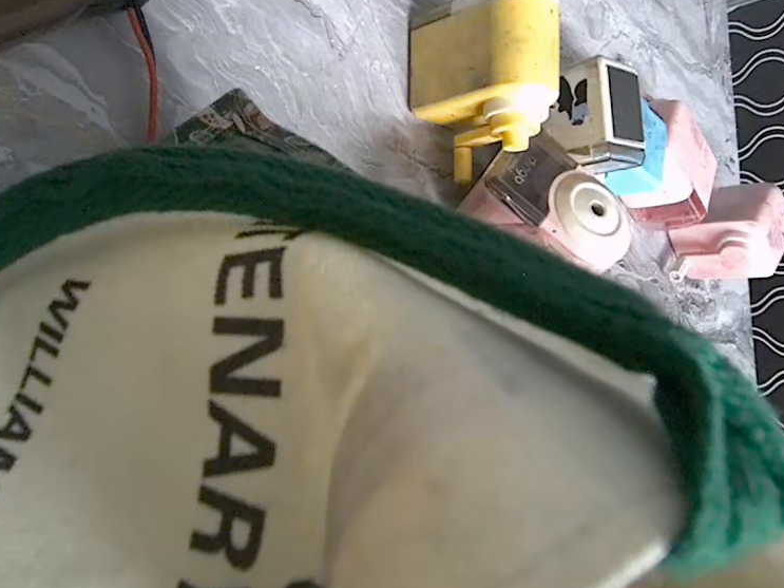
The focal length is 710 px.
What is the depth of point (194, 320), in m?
0.130
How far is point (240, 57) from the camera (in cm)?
35.1
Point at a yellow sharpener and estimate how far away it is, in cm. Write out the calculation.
Location: (482, 42)
Opposite edges: (409, 81), (557, 81)
Size in the image = 557 − 409 = 148 px
Actual size ≈ 8.6 cm
Depth = focal length × actual size ÷ size in the image = 710 × 8.6 ÷ 148 = 41.3 cm
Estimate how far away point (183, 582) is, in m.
0.112
